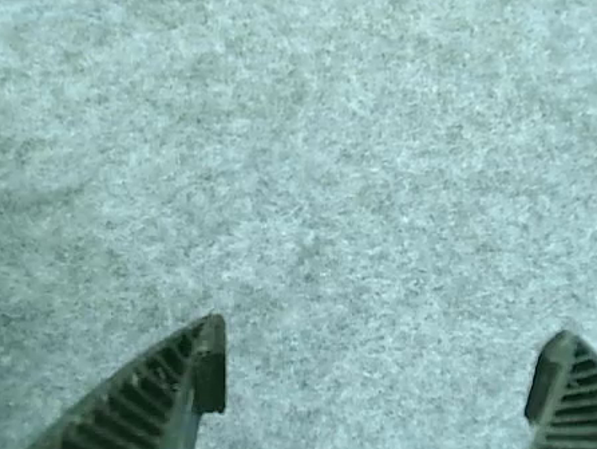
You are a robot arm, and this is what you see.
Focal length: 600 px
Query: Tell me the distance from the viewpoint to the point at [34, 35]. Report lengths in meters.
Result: Approximately 0.178m.
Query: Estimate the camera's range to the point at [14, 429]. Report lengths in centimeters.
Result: It's 14.8cm away.
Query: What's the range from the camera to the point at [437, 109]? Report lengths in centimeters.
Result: The point at [437, 109] sits about 18.9cm away.
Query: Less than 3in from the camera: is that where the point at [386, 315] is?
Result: no
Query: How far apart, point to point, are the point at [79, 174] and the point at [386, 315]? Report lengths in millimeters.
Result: The distance is about 94mm.
